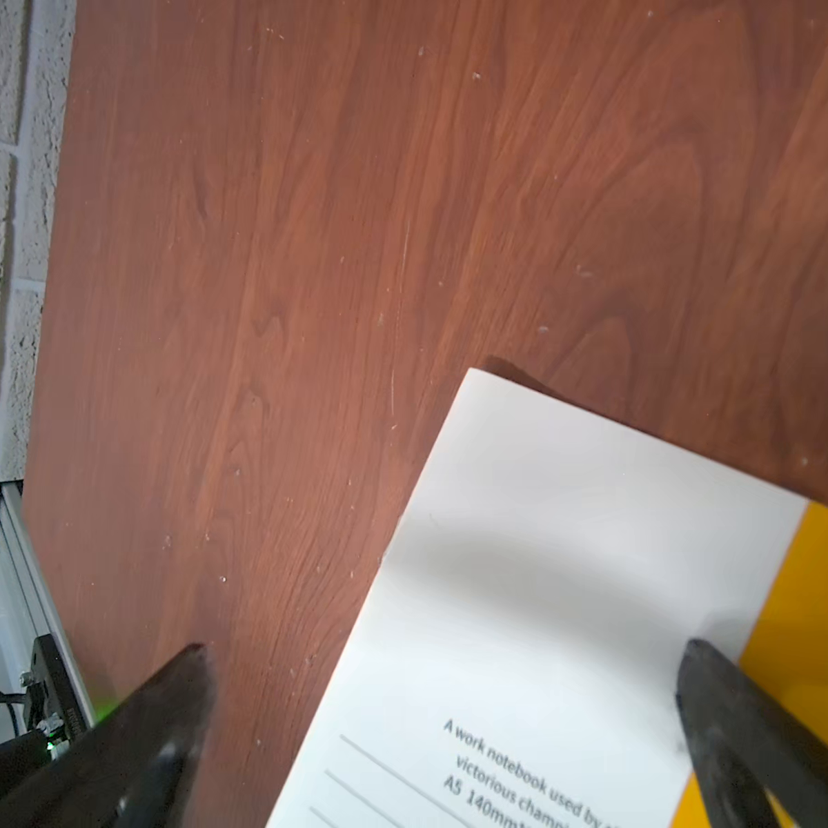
Sideways and up-down adjustment to point the claw at the white-and-yellow paper notebook at <561, 573>? A rough figure will do.

To face the white-and-yellow paper notebook at <561, 573> head-on, the hand should translate 26 mm to the right and 4 mm up.

In the direction the gripper is pointing, how far off is the white-and-yellow paper notebook at <561, 573>? A rough figure will do.

The axial distance from the jaws to the white-and-yellow paper notebook at <561, 573> is 21 mm.

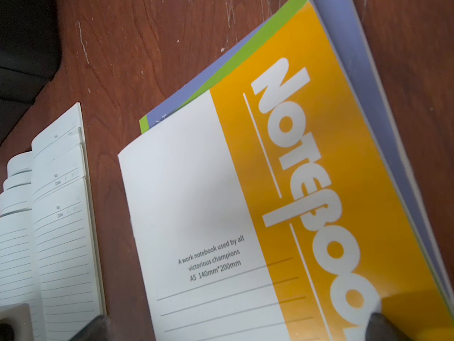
Sideways and up-down adjustment to point the claw at the notebook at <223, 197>? A rough figure will do.

To face the notebook head-on, the hand should translate 11 mm to the left and 19 mm up.

In the direction the gripper is pointing, how far off is the notebook? A rough figure will do.

The axial distance from the jaws to the notebook is 61 mm.

